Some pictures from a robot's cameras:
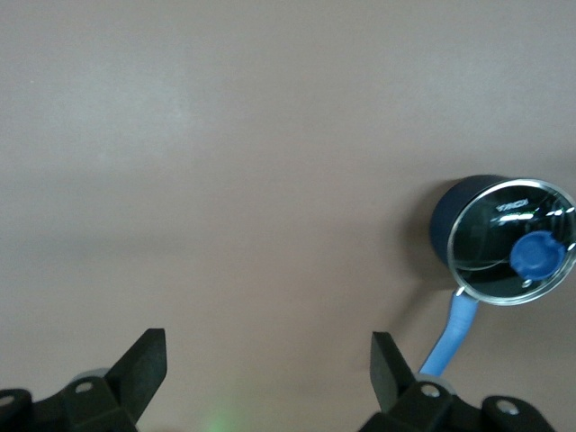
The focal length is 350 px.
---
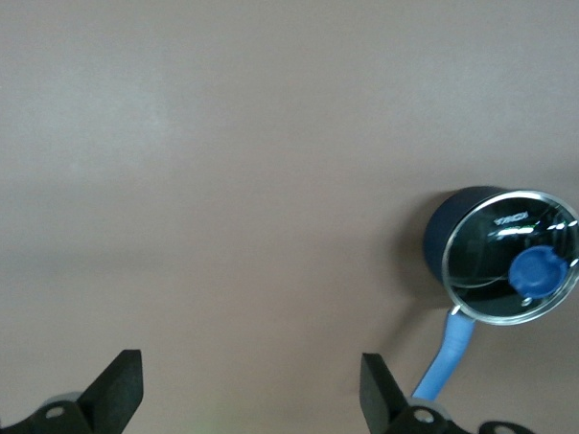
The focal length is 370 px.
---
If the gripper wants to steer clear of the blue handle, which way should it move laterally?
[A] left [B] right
[A] left
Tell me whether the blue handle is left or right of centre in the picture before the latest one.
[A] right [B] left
[A] right
